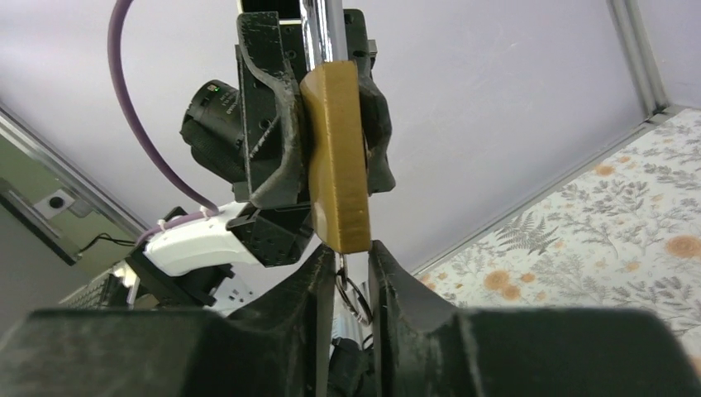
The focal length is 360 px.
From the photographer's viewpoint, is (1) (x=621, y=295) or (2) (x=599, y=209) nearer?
(1) (x=621, y=295)

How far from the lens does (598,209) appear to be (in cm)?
62.3

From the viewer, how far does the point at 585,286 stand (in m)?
0.535

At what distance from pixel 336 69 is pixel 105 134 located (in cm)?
74.9

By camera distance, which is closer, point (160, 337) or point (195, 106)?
point (160, 337)

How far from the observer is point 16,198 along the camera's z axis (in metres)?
0.600

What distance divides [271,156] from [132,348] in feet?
0.443

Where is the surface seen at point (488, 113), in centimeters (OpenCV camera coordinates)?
(27.5, -18.2, 73.0)

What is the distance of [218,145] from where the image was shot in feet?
0.855

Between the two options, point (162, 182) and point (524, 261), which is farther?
point (162, 182)

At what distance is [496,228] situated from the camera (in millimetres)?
745

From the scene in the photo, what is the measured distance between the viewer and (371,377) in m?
0.573

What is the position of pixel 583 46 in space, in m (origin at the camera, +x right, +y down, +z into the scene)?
(0.447, -0.304, 0.690)

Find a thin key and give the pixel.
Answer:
[340, 263]

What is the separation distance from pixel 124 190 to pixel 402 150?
572 mm

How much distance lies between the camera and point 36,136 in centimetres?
65.7

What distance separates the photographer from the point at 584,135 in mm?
772

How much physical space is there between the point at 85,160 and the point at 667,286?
0.979 m
